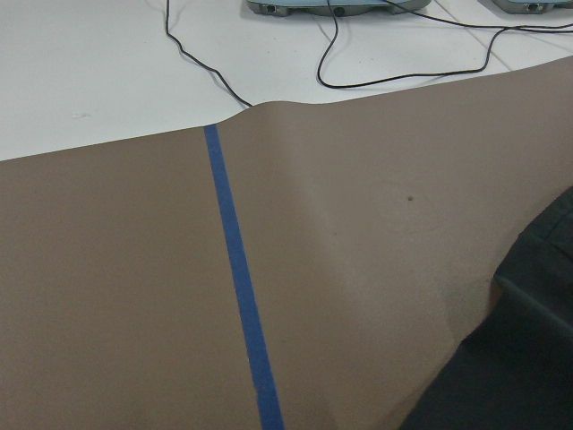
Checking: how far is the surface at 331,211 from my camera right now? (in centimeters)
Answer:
About 27.4 cm from the camera.
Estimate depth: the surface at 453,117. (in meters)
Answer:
Close to 0.332 m.
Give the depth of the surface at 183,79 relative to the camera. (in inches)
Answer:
It's 22.3 in away.
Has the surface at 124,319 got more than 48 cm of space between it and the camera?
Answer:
no
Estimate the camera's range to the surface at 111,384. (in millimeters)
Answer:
Estimated at 208 mm.
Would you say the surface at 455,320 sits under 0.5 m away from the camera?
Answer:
yes
